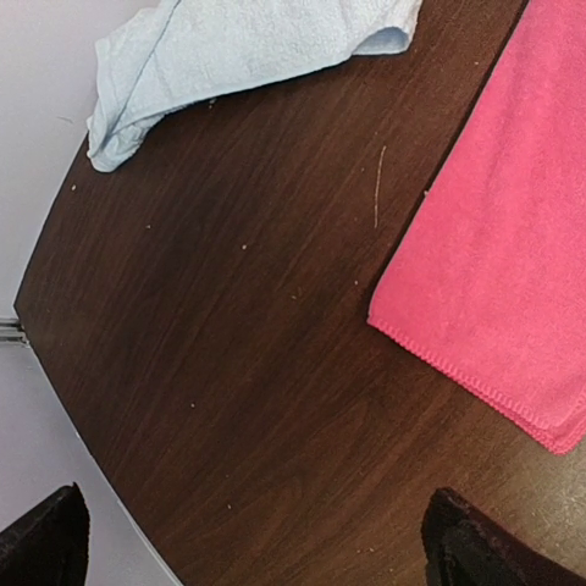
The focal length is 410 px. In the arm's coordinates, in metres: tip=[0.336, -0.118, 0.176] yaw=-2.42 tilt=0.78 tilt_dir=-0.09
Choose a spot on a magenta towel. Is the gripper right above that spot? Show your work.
Magenta towel: pixel (504, 287)
Where the gripper would land: (409, 420)
Error right in the picture ~ 0.059 m
Error up in the picture ~ 0.075 m
Picture right, in the arm's axes = (cos(yaw), sin(yaw)) = (cos(-2.42), sin(-2.42)) = (-0.751, -0.661)
Picture up, in the arm's axes = (-sin(yaw), cos(yaw)) = (0.661, -0.751)
Move = error right * picture right + error up * picture up = 0.059 * (-0.751, -0.661) + 0.075 * (0.661, -0.751) = (0.005, -0.095) m
Target = tip + move = (0.336, -0.118) + (0.005, -0.095) = (0.341, -0.213) m
Distance to move = sqrt(0.005**2 + (-0.095)**2) = 0.095 m
Lined up (within 0.02 m)? 0.095 >= 0.02, so no
